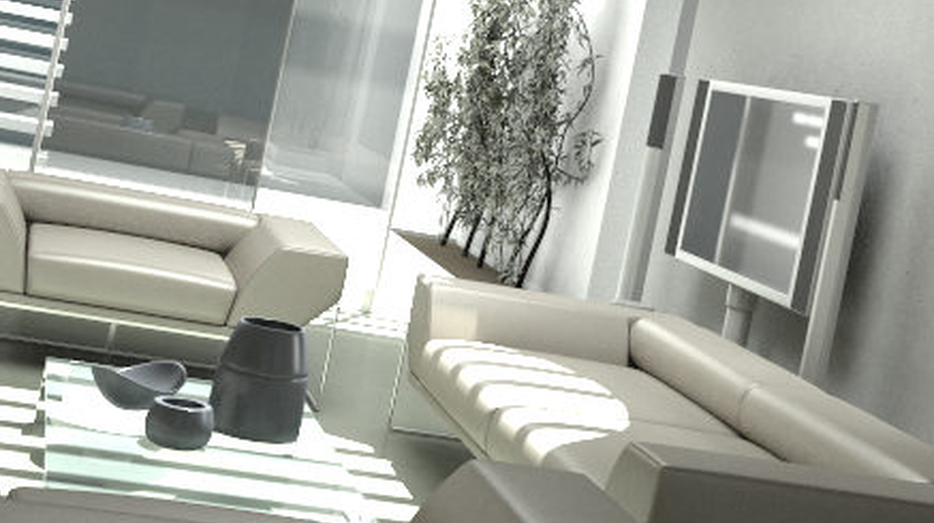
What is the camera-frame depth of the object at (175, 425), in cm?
494.9
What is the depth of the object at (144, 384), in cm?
529.5
